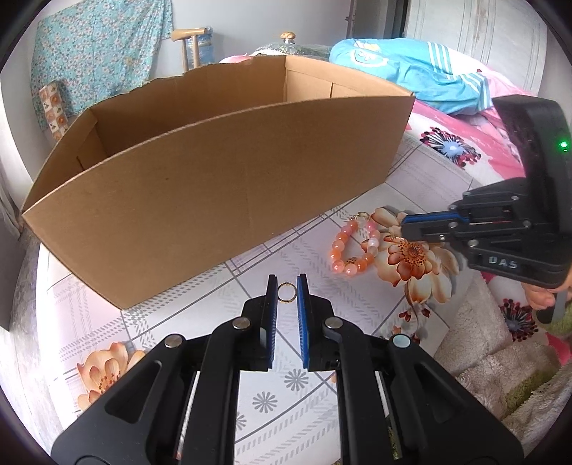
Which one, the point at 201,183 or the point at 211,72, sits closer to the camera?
the point at 201,183

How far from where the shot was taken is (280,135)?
0.108 metres

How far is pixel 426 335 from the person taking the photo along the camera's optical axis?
128 mm

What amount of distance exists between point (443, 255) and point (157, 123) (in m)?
0.368

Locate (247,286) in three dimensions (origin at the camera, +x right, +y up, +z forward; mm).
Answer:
(-29, -43, 153)

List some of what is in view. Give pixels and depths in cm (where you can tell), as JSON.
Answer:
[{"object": "fluffy beige blanket", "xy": [482, 357]}, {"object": "small gold ring", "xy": [286, 293]}, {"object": "large open cardboard box", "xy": [214, 171], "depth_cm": 10.1}]

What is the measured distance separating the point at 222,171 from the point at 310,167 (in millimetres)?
61

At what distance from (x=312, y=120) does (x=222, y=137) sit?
0.169ft

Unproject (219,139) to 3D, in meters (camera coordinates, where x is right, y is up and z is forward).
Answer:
(-0.031, 0.040, 0.089)

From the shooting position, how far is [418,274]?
0.163 m

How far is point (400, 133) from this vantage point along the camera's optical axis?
0.180m

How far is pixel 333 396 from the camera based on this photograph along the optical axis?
10.5 centimetres

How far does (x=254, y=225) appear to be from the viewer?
153 millimetres

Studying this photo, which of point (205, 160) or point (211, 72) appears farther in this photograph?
point (211, 72)

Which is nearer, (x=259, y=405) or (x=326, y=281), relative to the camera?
(x=259, y=405)

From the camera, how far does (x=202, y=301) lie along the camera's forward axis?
0.470 feet

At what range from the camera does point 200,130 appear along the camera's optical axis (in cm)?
8.0

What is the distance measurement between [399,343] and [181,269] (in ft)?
0.450
